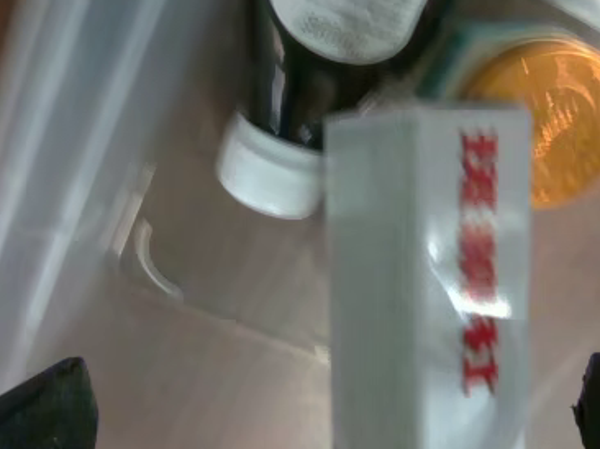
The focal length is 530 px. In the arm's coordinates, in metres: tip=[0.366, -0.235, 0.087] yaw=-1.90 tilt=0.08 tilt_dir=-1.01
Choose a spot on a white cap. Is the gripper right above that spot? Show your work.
White cap: pixel (269, 171)
Going straight down, the gripper lands at: (326, 187)
Offset right in the picture ≈ -0.016 m
Offset up in the picture ≈ 0.020 m
Picture right, in the arm's axes = (cos(yaw), sin(yaw)) = (cos(-1.90), sin(-1.90)) = (-0.323, -0.946)
Picture up, in the arm's axes = (-sin(yaw), cos(yaw)) = (0.946, -0.323)
Move = offset right × picture right + offset up × picture up = -0.016 × (-0.323, -0.946) + 0.020 × (0.946, -0.323) = (0.024, 0.009) m
New position = tip + move = (0.366, -0.235) + (0.024, 0.009) = (0.390, -0.226) m
Length of the move = √(0.024² + 0.009²) = 0.026 m
Lined up (within 0.02 m)? 0.026 ≥ 0.02, so no
